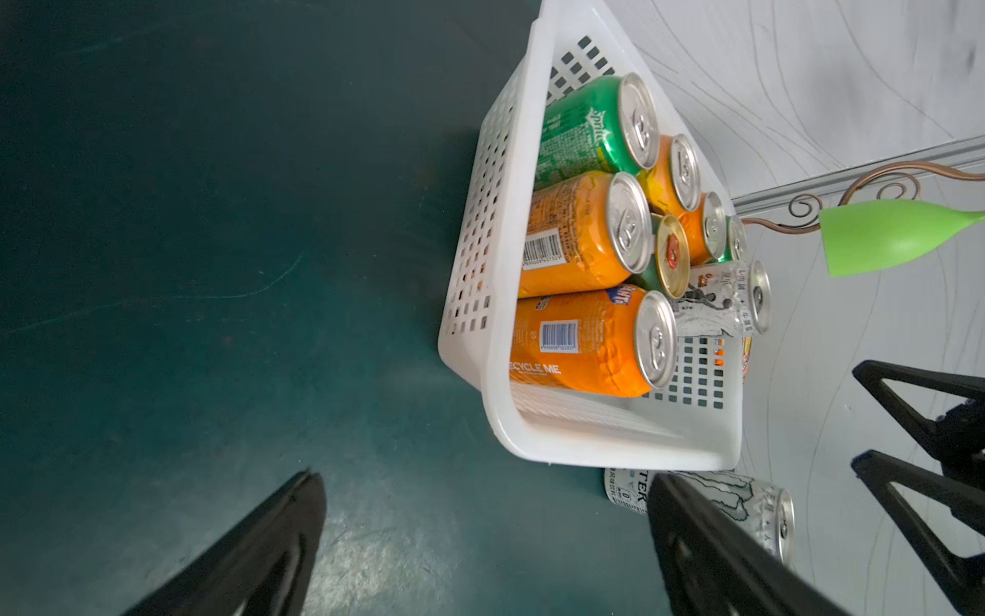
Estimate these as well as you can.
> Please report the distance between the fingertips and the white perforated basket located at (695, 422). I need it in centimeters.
about 34.5 centimeters
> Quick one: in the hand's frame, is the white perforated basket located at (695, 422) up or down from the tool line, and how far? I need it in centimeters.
down: 17.9 centimeters
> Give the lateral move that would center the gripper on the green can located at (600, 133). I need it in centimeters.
right: 6.6 centimeters
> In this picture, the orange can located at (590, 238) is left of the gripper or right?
right
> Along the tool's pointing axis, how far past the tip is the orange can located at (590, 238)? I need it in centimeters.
about 11.3 centimeters
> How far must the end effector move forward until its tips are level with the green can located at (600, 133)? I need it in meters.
about 0.157 meters
